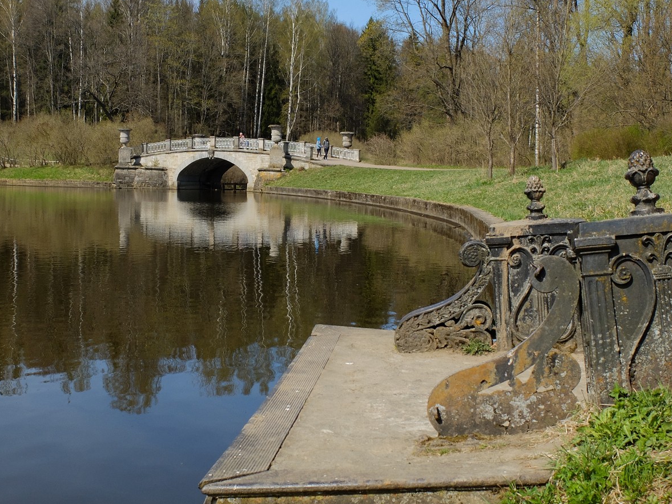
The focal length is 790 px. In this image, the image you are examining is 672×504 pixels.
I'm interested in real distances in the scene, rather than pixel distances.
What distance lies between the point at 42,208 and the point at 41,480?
24820mm

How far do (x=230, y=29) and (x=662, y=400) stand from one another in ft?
199

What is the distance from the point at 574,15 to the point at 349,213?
11.5 metres

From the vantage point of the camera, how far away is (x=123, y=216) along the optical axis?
2542 cm

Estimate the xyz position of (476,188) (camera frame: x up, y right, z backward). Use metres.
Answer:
(2.15, 4.71, -26.72)

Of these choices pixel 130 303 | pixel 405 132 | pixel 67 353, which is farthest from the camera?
pixel 405 132

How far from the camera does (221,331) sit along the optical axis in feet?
29.5

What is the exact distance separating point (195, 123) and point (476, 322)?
59508 mm

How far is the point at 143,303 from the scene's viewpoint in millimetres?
10444

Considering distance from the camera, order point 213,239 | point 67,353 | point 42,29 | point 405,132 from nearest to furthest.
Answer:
point 67,353 < point 213,239 < point 405,132 < point 42,29

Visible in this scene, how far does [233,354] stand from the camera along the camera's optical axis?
26.2ft

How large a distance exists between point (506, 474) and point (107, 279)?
9887mm

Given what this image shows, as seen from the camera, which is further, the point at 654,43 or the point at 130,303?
the point at 654,43

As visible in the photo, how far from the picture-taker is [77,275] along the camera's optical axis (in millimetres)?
12648

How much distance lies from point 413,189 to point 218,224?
1122cm

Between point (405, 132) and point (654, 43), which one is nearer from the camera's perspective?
point (654, 43)

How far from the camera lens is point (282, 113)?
64.0 metres

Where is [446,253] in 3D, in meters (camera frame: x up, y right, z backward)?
(-0.03, 2.20, -15.85)

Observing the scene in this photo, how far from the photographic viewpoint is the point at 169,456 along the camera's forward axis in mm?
5302

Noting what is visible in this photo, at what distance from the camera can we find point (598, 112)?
89.2 feet

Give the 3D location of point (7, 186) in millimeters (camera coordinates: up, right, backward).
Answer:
(3797, -19190, -45700)

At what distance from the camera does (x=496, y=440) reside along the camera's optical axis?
4.05m
